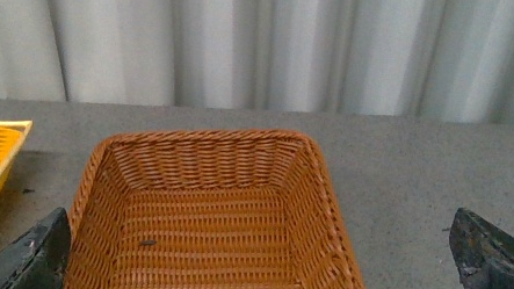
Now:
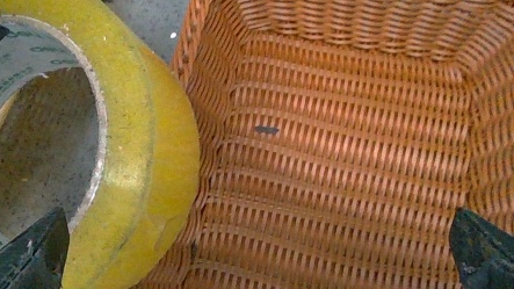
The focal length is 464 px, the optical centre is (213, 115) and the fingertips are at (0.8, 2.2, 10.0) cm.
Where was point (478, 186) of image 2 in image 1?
[295, 248]
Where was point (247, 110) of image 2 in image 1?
[133, 235]
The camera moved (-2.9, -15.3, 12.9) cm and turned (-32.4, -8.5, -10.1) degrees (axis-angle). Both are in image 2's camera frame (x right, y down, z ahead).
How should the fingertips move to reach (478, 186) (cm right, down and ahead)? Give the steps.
Match in image 1: (295, 248)
Lens distortion: small
Corrected for the turn = (295, 248) rotated by (32.4, 8.5, 10.1) degrees = (367, -1)
Shift in y = -1 - 186 = -187 px
Pixels from centre = -1 - 115 = -116 px
Depth = (focal length * move down - pixels from centre * move ahead) / shift = (464 * (-15.3) - (-116) * 12.9) / (-187) = (-7099.2 - (-1496.4)) / (-187) = -5602.8 / (-187) = 30.0 cm
Right of the camera: about 17.4 cm
Down from the camera: about 4.6 cm
Offset = (right, down, depth) - fingertips = (17.4, 4.6, 30.0) - (0.8, 2.2, 10.0) = (16.6, 2.4, 20.0) cm
Between the fingers? no
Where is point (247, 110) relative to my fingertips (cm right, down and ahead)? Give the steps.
Match in image 1: (133, 235)
Lens distortion: small
Corrected for the turn = (133, 235) rotated by (32.4, 8.5, 10.1) degrees = (207, -44)
Shift in y = -44 - 110 = -154 px
Pixels from centre = -44 - 115 = -159 px
Depth = (focal length * move down - pixels from centre * move ahead) / shift = (464 * (-15.3) - (-159) * 12.9) / (-154) = (-7099.2 - (-2051.1)) / (-154) = -5048.1 / (-154) = 32.8 cm
Right of the camera = (x - centre x) * depth / focal length = (247 - 213) * 32.8 / 464 = 2.4 cm
Down from the camera = (y - centre y) * depth / focal length = (110 - 115) * 32.8 / 464 = -0.4 cm
Offset = (right, down, depth) - fingertips = (2.4, -0.4, 32.8) - (0.8, 2.2, 10.0) = (1.6, -2.6, 22.8) cm
Between the fingers? no
